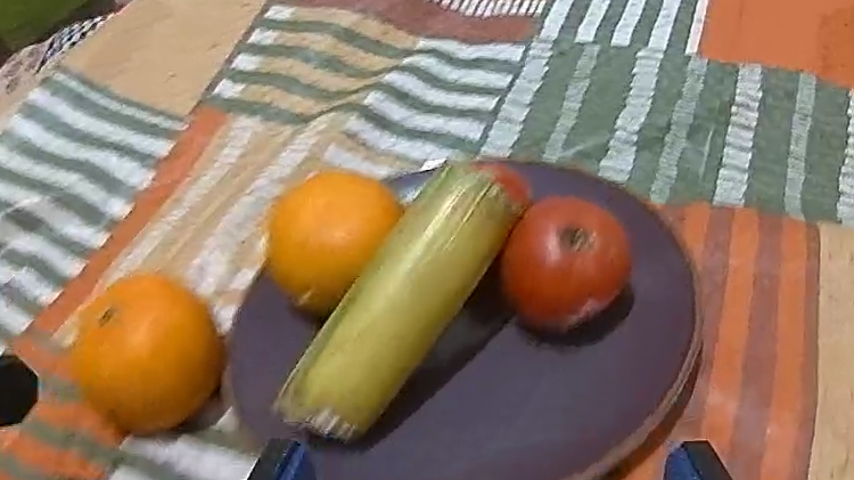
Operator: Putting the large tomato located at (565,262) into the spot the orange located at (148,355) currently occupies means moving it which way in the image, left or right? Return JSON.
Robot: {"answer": "left"}
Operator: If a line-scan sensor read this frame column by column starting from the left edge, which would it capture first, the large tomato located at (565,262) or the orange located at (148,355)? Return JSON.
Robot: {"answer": "the orange"}
